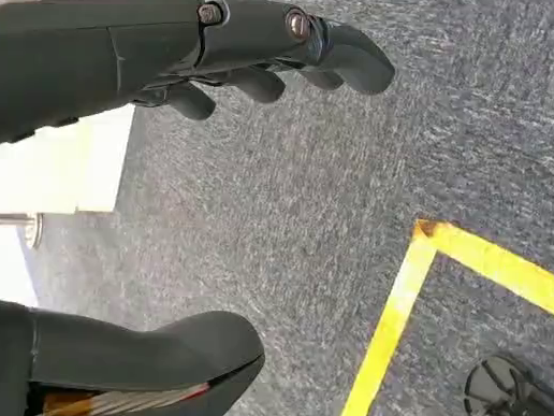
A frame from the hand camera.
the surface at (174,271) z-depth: 1298 millimetres
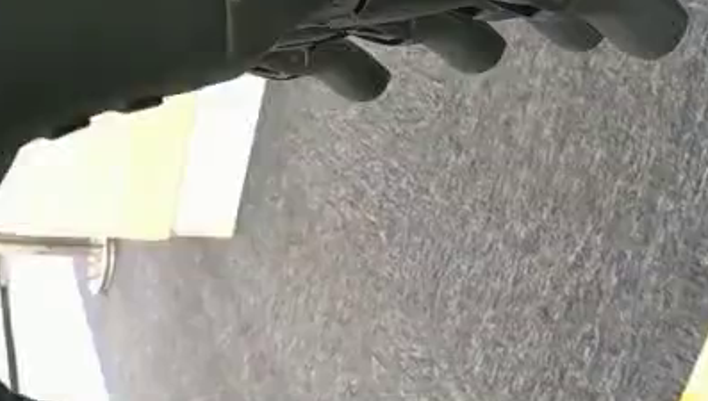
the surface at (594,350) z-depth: 783 millimetres
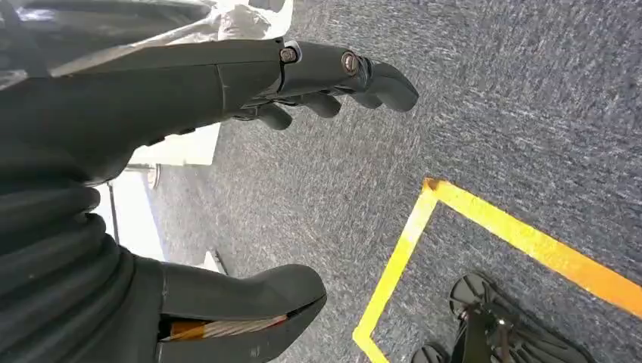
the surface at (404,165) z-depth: 736 millimetres
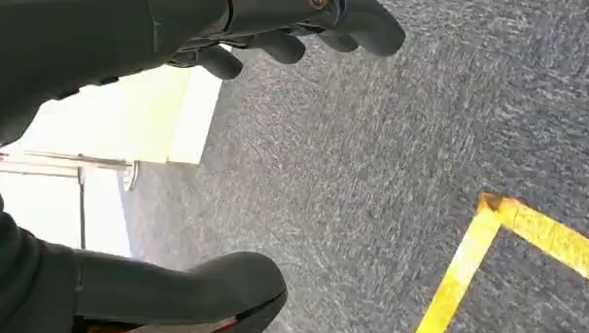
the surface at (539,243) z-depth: 572 millimetres
